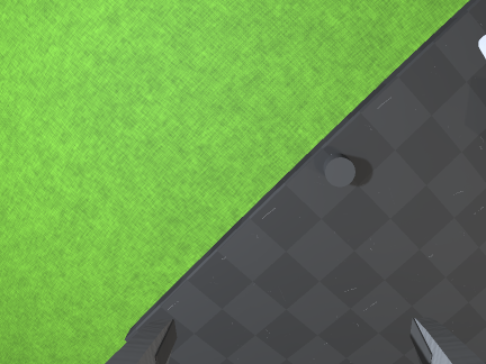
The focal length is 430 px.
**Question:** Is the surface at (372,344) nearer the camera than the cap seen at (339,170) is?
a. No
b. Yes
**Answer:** a

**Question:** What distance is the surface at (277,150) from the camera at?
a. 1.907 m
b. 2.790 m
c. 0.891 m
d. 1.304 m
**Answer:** d

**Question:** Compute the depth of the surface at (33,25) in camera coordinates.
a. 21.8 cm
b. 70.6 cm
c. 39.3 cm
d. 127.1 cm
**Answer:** d

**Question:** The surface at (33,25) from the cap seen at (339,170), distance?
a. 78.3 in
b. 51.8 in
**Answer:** b

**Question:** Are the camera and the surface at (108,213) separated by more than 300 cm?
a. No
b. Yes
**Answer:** a

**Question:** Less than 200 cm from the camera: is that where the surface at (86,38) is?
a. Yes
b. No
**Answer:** a

